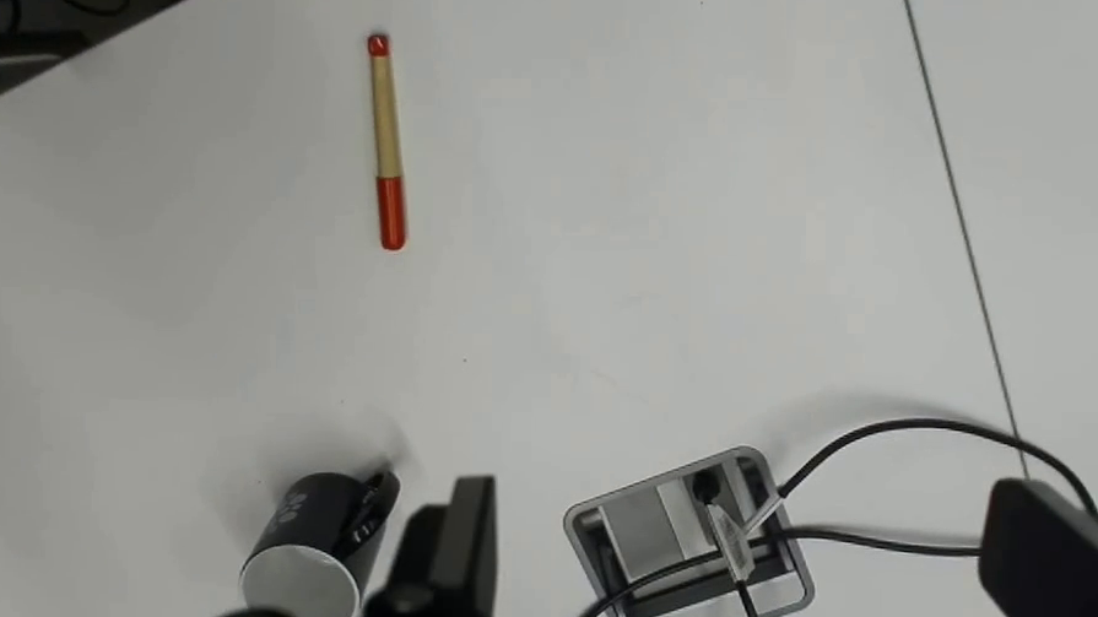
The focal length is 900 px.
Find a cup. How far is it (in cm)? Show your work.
Pixel: (310, 557)
Opposite edges: (267, 525), (373, 561)
Size in pixels = √((373 - 267)² + (561 - 525)²) = 112 px
Real size ≈ 7.8 cm
Depth = focal length × real size / size in pixels = 900 × 7.8 / 112 = 62.7 cm
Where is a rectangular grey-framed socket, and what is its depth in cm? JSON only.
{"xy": [633, 529], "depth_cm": 70.6}
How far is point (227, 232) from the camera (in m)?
0.611
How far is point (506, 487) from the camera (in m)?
0.692
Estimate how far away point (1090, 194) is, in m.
0.592
